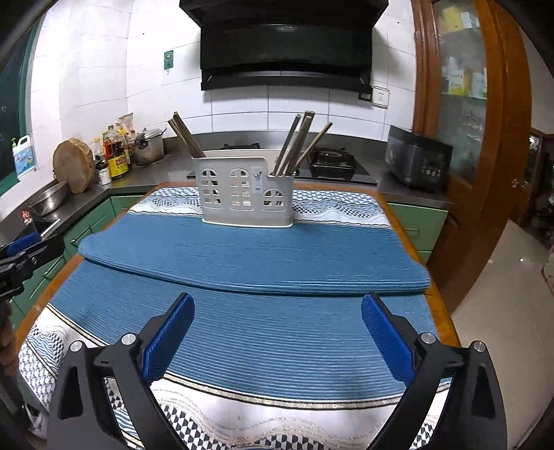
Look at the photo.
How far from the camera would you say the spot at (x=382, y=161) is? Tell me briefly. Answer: Depth: 1066 millimetres.
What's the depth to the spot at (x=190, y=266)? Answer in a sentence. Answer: I'd say 326 millimetres.
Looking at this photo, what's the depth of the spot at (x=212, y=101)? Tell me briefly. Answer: Depth: 998 millimetres.
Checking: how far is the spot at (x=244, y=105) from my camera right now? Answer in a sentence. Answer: The camera is 1006 millimetres from the spot at (x=244, y=105).
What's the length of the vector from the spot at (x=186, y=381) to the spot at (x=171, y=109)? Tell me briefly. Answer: Around 1366 millimetres, point to point.
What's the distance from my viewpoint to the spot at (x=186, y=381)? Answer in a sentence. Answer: It's roughly 179 millimetres from the lens.
